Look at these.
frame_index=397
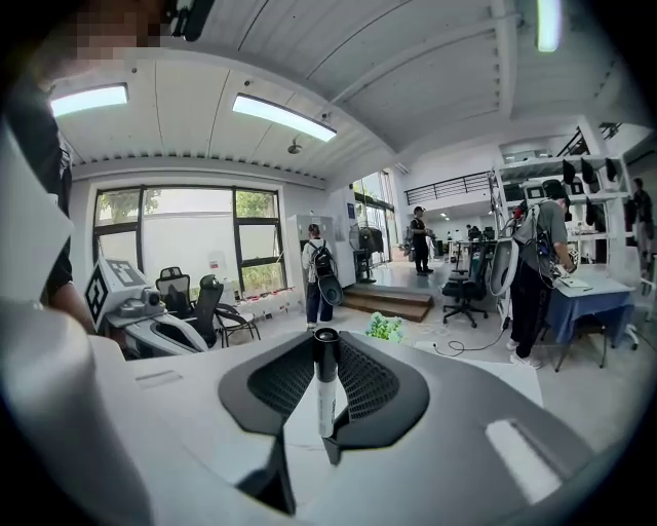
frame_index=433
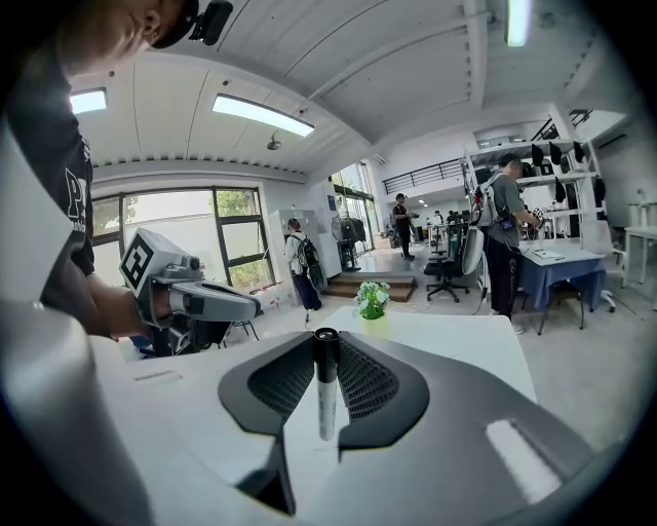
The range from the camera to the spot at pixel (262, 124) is 167 centimeters.
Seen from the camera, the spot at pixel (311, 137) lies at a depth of 224 centimeters.
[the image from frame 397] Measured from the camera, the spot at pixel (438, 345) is 132 centimeters away.
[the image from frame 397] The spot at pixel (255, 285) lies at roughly 288 centimeters from the camera.
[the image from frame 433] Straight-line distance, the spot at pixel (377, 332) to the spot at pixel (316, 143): 309 centimeters.
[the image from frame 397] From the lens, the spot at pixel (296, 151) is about 181 centimeters away.
